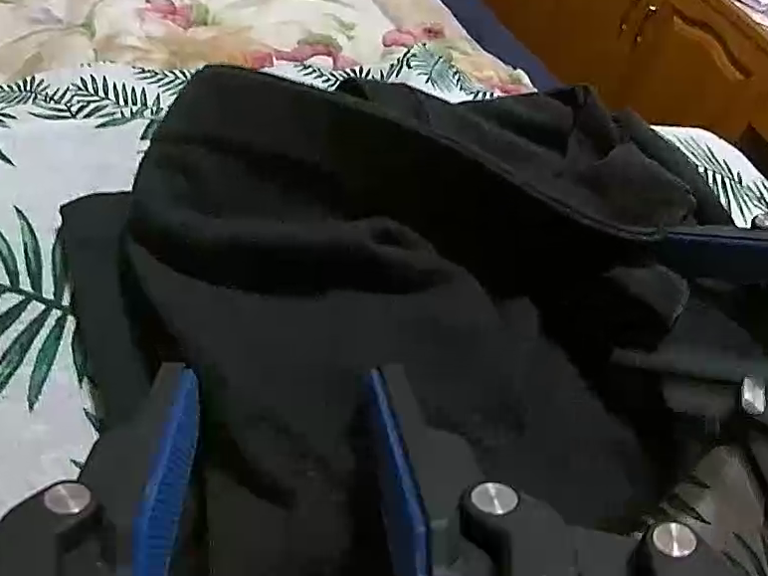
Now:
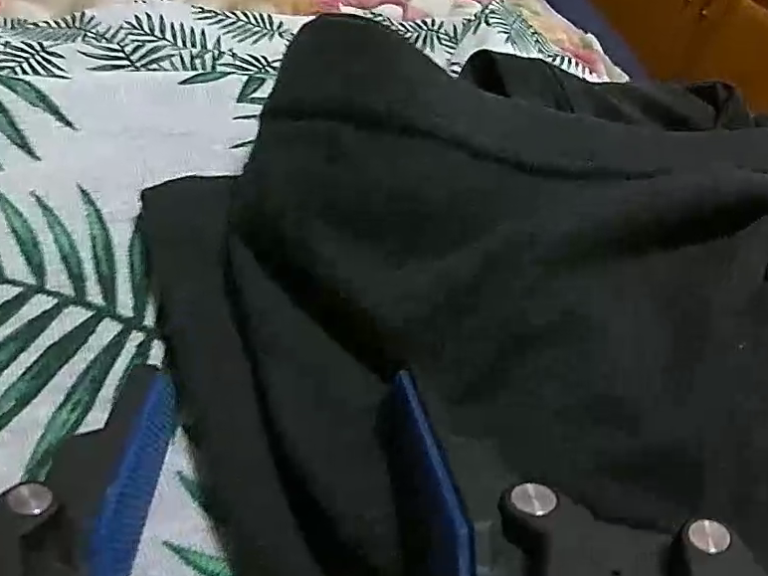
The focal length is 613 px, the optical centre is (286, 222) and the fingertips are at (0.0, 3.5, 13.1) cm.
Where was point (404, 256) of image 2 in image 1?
[287, 255]
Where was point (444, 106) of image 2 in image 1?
[307, 128]
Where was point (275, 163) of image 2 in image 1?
[164, 181]
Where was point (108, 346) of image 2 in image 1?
[35, 320]
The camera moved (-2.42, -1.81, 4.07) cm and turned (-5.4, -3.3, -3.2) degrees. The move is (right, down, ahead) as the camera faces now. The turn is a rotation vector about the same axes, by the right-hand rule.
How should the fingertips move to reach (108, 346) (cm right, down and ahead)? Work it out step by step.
Match in image 1: (35, 320)
Lens distortion: noticeable, but triangulation still works here
Without the rotation = (35, 320) rotated by (5.4, 3.3, 3.2) degrees = (74, 247)
Disparity in y = 247 - 346 = -99 px
Pixels from centre = 247 - 222 = 25 px
Depth = (focal length * move down - pixels from centre * move ahead) / disparity = (613 * (-1.81) - 25 * 4.07) / (-99) = (-1109.53 - 101.75) / (-99) = -1211.28 / (-99) = 12.2 cm
Right of the camera: about -3.7 cm
Down from the camera: about 2.6 cm
From the fingertips = (right, down, depth) - fingertips = (-3.7, 2.6, 12.2) - (0.0, 3.5, 13.1) = (-3.7, -0.9, -0.9) cm
Between the fingers? maybe
